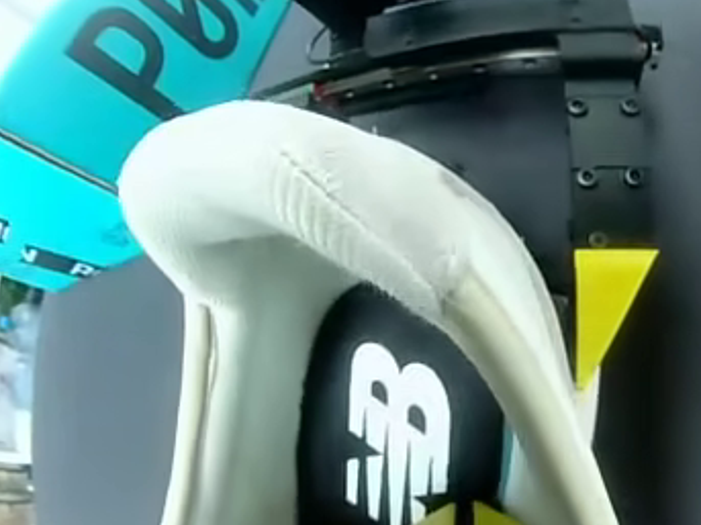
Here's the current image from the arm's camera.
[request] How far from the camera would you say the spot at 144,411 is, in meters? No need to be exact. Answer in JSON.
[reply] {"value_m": 0.23}
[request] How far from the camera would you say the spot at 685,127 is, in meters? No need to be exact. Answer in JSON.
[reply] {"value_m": 0.13}
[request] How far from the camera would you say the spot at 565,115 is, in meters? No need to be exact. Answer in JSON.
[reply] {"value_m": 0.15}
